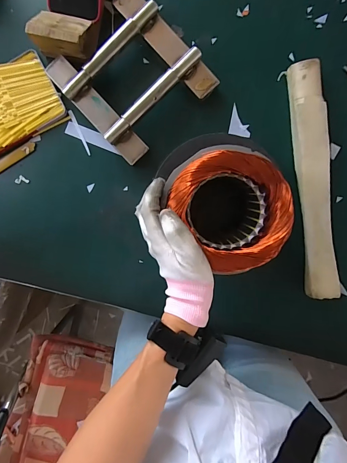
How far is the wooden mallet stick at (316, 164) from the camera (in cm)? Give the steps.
Endpoints: (302, 60), (325, 299)
Physical size ≈ 34.4 cm
Size in the image = √((325 - 302)² + (299 - 60)²) = 240 px
Focal length ≈ 300 px
Distance from the camera = focal length · physical size / size in the image = 300 · 34.4 / 240 = 43.0 cm
